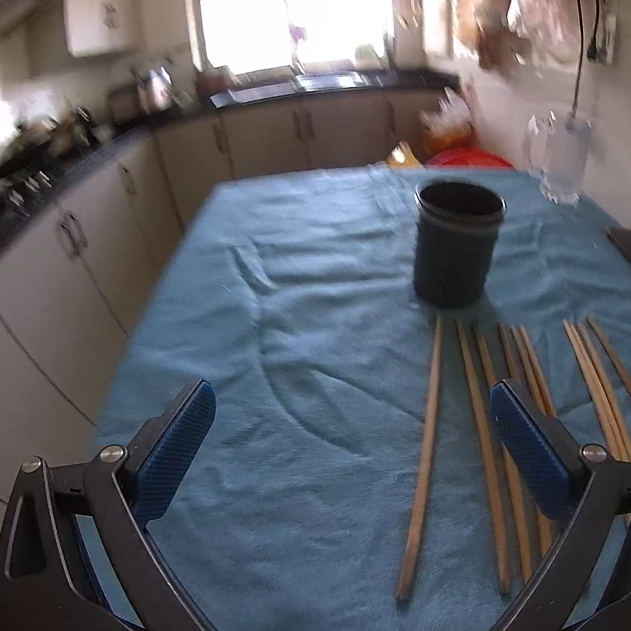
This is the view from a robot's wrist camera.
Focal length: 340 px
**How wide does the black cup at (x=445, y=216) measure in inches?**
2.8 inches

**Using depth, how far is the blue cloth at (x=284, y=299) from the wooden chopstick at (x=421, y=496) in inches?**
8.9 inches

